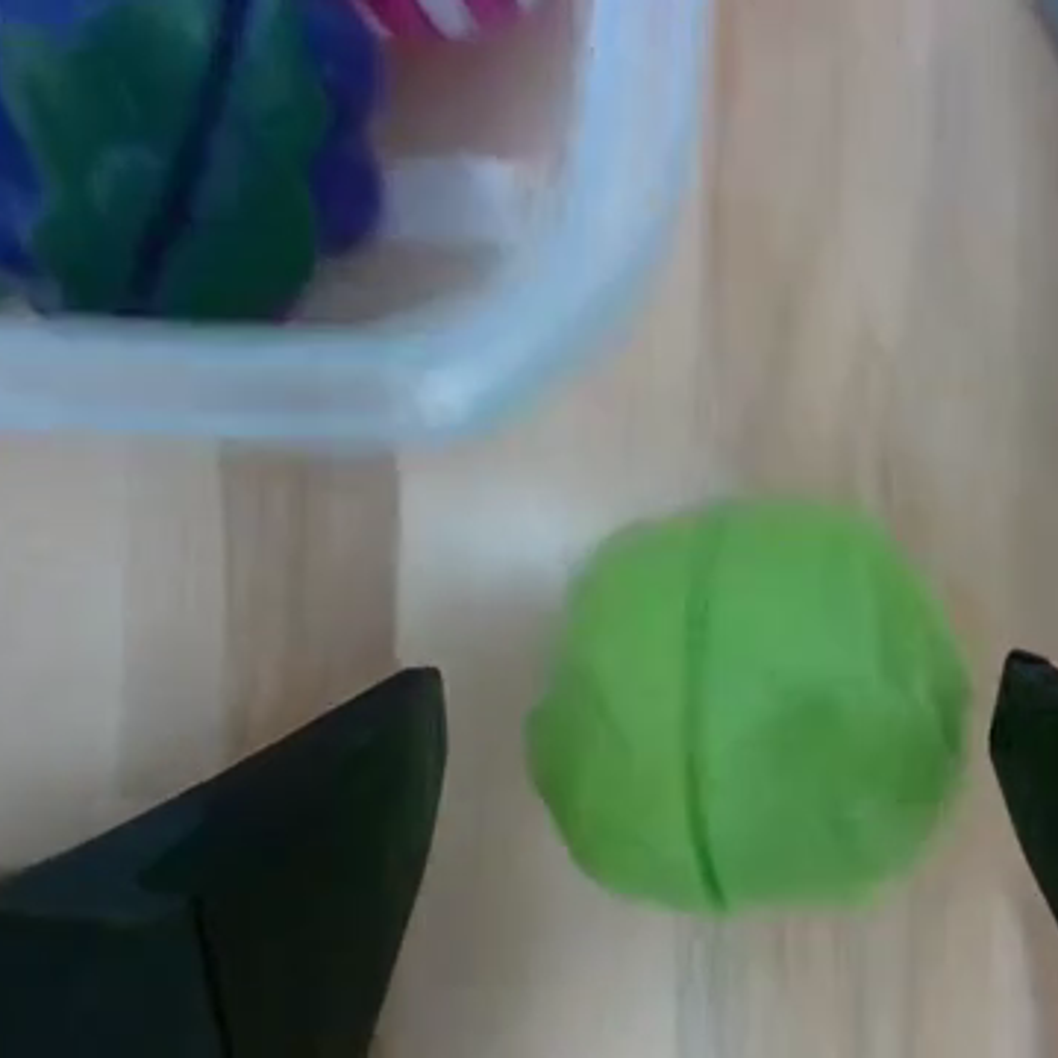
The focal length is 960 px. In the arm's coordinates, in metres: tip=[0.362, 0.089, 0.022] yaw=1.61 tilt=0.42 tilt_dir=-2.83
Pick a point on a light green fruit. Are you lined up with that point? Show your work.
Light green fruit: at (753, 700)
Spot straight below the gripper: (711, 704)
Offset right in the picture ≈ 0.004 m
Offset up in the picture ≈ 0.002 m
Picture right, in the arm's axes = (cos(yaw), sin(yaw)) = (cos(1.61), sin(1.61)) = (-0.039, 0.999)
Picture up, in the arm's axes = (-sin(yaw), cos(yaw)) = (-0.999, -0.039)
Move = offset right · picture right + offset up · picture up = 0.004 · (-0.039, 0.999) + 0.002 · (-0.999, -0.039) = (-0.002, 0.004) m
New position = tip + move = (0.362, 0.089) + (-0.002, 0.004) = (0.360, 0.093) m
Distance to move = √((-0.002)² + 0.004²) = 0.004 m
Lined up (within 0.02 m)? 0.004 < 0.02, so yes
